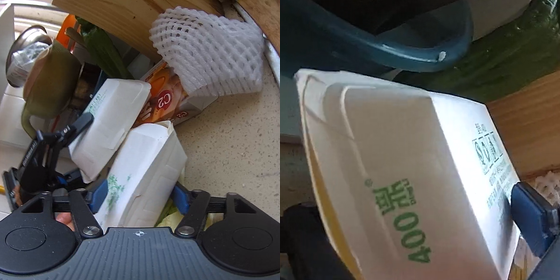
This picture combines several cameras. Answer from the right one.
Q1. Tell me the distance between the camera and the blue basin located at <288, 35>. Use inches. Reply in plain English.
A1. Looks like 6.8 inches.

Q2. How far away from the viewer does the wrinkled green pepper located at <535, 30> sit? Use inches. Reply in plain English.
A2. Depth: 8.9 inches.

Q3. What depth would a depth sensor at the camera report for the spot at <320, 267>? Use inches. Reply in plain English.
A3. Looks like 2.8 inches.

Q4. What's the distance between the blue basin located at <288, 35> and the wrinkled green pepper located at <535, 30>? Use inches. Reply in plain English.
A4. 6.5 inches

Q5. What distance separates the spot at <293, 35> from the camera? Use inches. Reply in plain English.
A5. About 6.7 inches.

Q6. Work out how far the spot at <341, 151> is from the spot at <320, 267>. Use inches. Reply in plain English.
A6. It comes to 1.3 inches.

